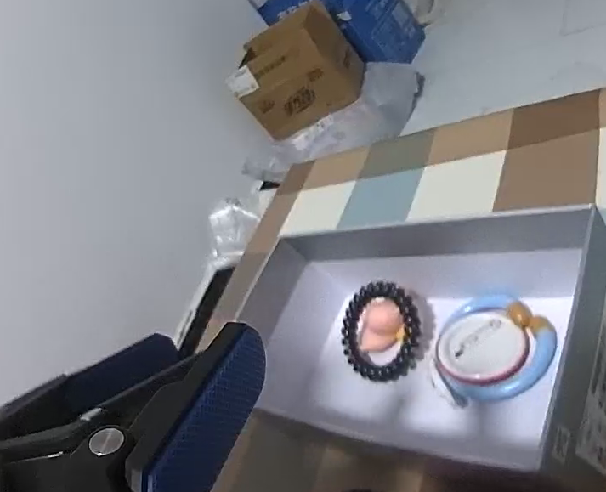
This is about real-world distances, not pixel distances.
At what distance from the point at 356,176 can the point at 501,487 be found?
271mm

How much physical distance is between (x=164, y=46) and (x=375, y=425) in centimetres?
115.8

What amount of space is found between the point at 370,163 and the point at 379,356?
0.582 ft

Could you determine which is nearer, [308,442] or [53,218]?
[308,442]

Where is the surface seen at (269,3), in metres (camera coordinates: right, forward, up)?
(-0.125, 1.373, 0.666)

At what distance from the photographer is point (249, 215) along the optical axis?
1208 millimetres

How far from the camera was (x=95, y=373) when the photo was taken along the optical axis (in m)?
0.22

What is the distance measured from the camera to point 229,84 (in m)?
1.23

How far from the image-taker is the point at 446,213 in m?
0.31

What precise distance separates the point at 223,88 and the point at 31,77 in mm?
516

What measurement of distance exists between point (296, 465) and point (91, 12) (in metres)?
1.12

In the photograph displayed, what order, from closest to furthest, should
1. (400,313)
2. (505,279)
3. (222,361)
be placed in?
(222,361)
(505,279)
(400,313)

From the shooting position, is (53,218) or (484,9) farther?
(484,9)

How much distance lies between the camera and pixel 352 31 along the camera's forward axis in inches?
50.12

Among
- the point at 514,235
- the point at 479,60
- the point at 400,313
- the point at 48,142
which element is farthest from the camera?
the point at 479,60

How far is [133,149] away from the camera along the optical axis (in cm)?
114.0

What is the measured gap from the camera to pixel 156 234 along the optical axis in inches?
46.12

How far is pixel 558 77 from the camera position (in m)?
0.96

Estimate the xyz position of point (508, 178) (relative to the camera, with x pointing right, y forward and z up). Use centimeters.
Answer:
(12.1, 29.2, 3.9)

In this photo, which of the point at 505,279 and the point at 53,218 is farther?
the point at 53,218

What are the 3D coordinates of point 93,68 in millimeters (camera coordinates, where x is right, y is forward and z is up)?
(-492, 1067, 365)

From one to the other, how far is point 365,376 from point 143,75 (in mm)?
1079

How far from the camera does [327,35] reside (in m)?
1.17
